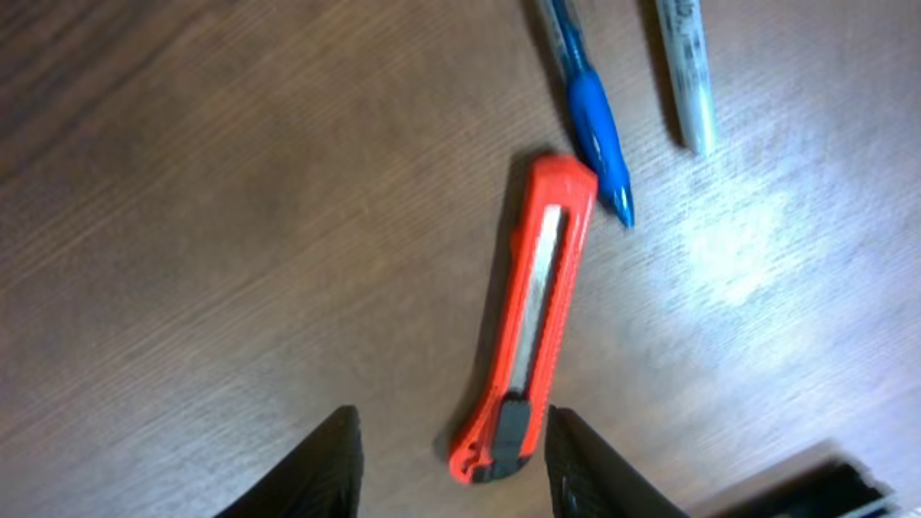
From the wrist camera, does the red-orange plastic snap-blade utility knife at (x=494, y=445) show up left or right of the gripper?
Right, no doubt.
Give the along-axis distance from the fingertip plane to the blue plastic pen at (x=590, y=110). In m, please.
Around 0.084 metres forward.
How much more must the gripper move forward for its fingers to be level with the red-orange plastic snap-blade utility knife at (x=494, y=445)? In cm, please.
About 7.6 centimetres along the axis.
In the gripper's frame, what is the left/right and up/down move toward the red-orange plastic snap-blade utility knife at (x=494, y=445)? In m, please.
Shift 0.016 metres right and 0.084 metres down.
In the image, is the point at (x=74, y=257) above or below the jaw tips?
The point at (x=74, y=257) appears above the jaw tips in the image.
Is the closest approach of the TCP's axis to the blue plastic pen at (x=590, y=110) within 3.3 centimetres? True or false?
false
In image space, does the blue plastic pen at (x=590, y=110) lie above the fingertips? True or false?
True.
